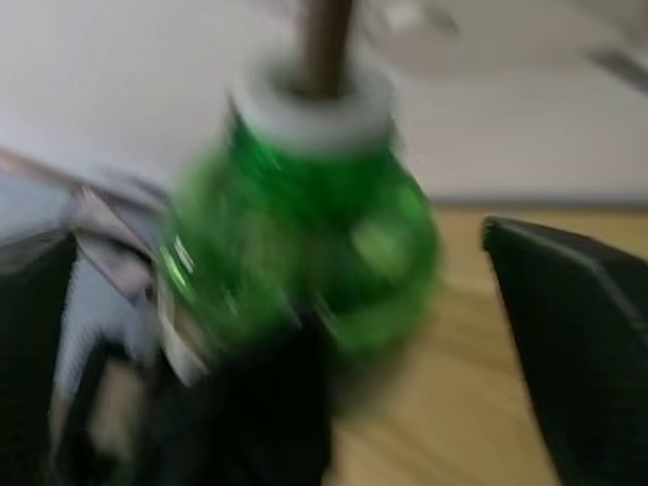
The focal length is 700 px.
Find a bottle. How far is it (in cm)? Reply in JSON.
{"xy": [300, 215], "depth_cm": 9.2}
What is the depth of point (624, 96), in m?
0.24
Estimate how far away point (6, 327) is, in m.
0.07
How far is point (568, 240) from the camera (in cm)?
9.2
